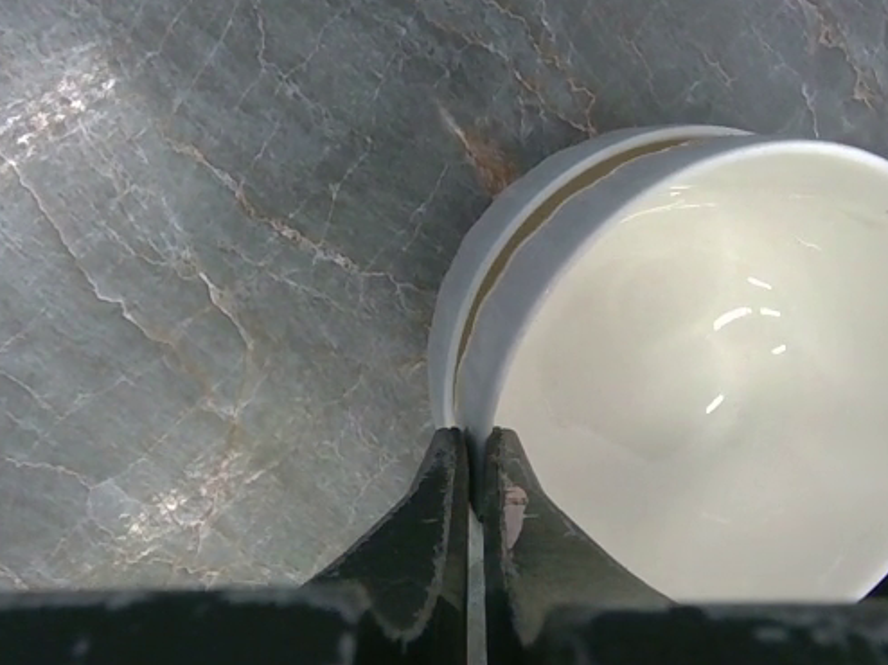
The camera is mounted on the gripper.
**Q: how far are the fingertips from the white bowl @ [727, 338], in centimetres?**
7.4 centimetres

